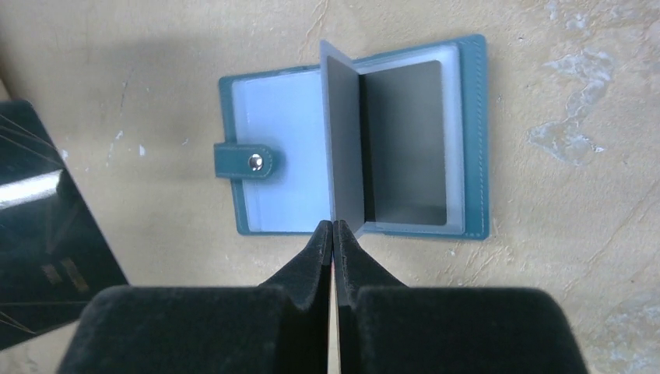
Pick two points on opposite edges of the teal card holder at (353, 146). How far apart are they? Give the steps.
Physical span ≈ 15.9 cm
Edge pixels: (225, 140), (487, 137)
Apparent span = √((487 − 225)² + (140 − 137)²) = 262 px
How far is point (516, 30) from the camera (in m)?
0.178
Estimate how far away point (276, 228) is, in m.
0.223
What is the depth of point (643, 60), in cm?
16.8
